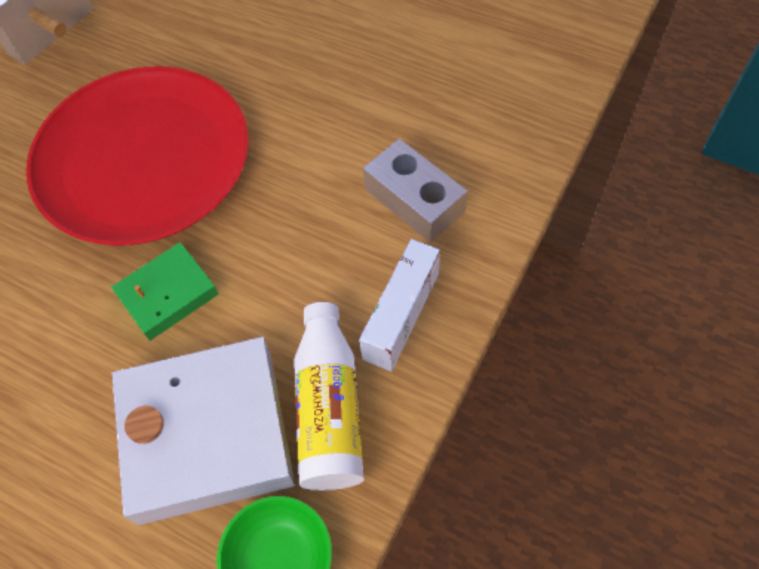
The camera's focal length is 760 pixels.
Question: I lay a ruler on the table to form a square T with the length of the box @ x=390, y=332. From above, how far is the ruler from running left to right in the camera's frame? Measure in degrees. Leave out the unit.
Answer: 29

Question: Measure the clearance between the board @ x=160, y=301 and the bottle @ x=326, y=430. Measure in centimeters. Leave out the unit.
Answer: 8.7

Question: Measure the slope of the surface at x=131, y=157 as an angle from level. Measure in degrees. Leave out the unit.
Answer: 0

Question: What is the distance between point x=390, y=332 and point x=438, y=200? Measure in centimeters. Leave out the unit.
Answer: 16.4

